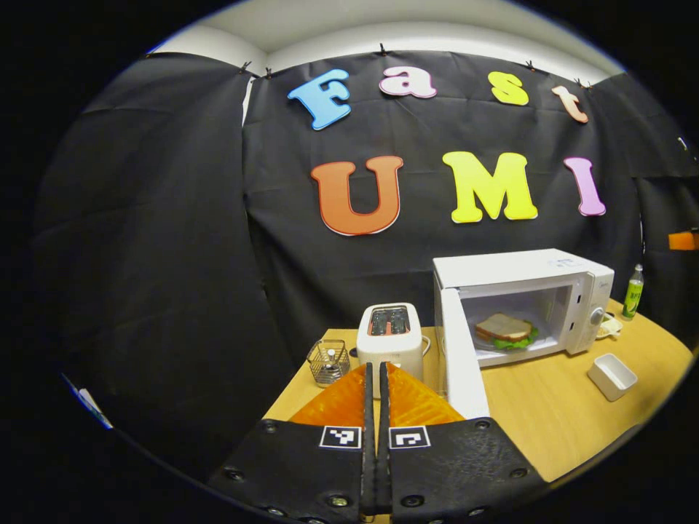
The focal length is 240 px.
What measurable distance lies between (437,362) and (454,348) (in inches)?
13.31

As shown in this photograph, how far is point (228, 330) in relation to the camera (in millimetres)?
639

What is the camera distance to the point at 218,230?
2.118 ft

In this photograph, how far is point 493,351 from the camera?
398mm

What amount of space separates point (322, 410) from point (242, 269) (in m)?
0.706

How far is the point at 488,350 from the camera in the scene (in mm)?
406

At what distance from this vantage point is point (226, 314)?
0.641 m

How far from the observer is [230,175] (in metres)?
0.675

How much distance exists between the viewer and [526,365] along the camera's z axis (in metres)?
0.348

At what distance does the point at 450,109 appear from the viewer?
0.613 metres

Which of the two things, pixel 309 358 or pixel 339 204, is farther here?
pixel 339 204

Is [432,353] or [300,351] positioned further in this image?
[300,351]

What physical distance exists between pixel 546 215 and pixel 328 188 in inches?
30.39

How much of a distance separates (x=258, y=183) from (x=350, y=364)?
0.709 metres

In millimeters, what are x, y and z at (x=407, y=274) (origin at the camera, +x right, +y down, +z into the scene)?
(180, 43, 708)

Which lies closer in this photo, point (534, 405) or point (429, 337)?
point (534, 405)

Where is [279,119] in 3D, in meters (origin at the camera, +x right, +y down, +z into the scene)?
(-0.293, -0.613, 0.707)
